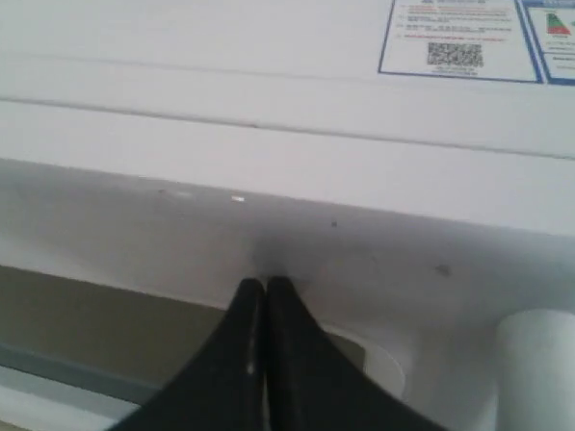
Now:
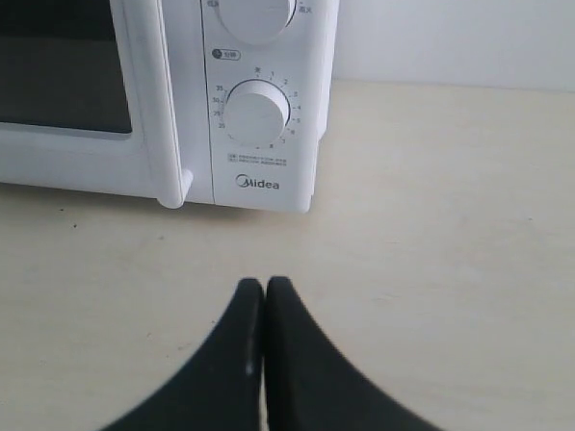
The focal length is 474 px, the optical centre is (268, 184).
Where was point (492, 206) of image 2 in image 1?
out of view
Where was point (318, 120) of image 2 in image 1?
out of view
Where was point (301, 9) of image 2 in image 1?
out of view
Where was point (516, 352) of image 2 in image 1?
out of view
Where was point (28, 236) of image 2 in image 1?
out of view
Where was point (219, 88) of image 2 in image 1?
out of view
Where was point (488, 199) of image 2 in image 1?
out of view
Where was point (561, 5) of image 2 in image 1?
out of view
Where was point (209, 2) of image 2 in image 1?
out of view
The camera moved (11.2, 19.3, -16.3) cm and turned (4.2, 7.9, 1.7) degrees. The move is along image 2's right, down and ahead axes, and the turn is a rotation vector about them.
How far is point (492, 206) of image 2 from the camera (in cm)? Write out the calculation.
In image 1: out of view, so can't triangulate
Depth by eye: about 42.7 cm
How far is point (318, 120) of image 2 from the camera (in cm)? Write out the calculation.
In image 1: out of view, so can't triangulate
Depth by eye: about 35.0 cm
